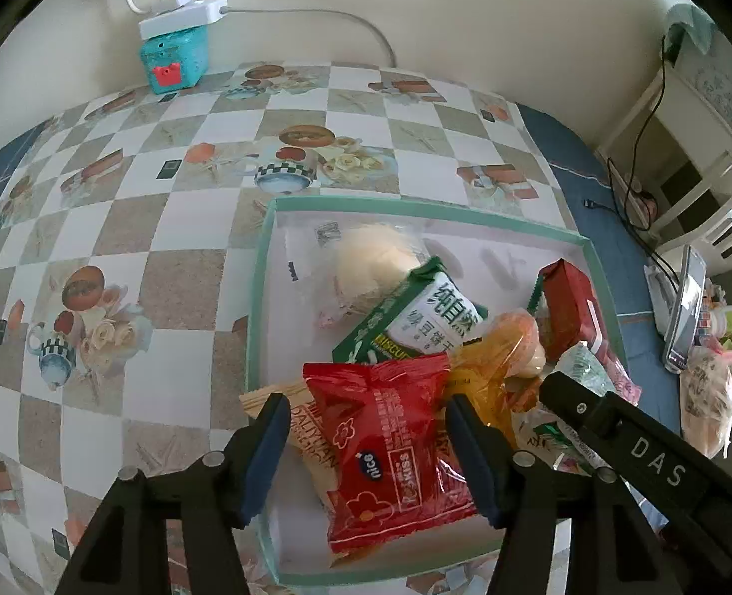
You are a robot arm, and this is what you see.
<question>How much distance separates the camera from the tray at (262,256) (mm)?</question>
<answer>Estimated at 176 mm.</answer>
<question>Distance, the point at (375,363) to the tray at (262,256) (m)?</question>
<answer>Roughly 0.094 m in a straight line.</answer>
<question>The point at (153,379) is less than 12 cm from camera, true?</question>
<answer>no</answer>
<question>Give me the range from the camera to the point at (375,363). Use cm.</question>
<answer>14.1 cm from the camera.</answer>
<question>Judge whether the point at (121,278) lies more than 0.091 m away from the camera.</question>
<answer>yes</answer>
